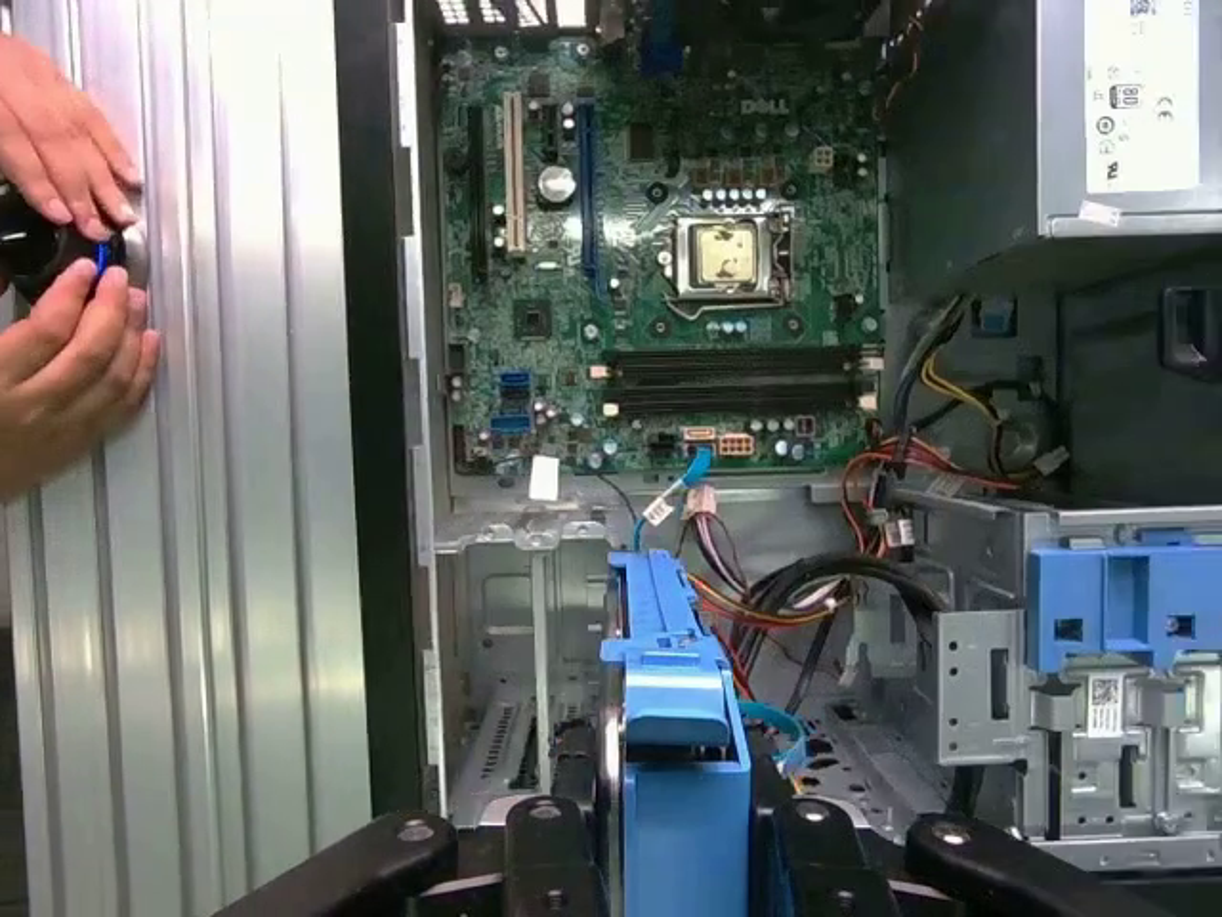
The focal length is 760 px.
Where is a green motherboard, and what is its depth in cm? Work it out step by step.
Location: (663, 295)
Edge pixels: (446, 257), (878, 253)
Apparent span = sqrt((878 - 446)^2 + (257 - 253)^2) = 432 px
Real span ≈ 24.2 cm
Distance from the camera = focal length * real span / apparent span = 760 * 24.2 / 432 = 42.6 cm
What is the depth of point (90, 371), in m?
0.398
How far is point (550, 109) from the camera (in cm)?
41.0
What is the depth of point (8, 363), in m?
0.381
